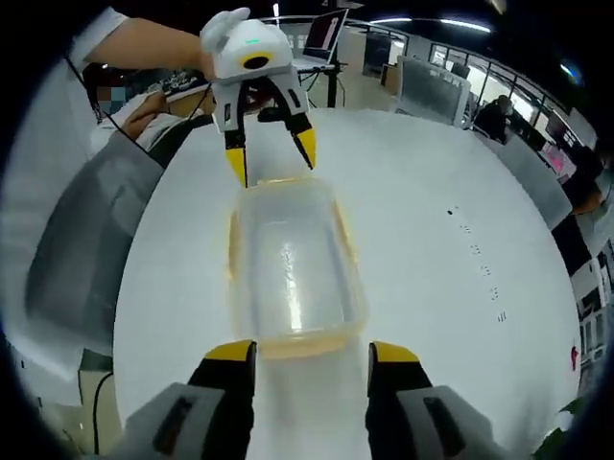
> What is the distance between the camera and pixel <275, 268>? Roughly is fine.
Depth: 244 mm.
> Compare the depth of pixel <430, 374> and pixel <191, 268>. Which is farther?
Pixel <191, 268>.
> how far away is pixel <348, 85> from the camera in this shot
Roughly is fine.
The depth is 2997 mm.
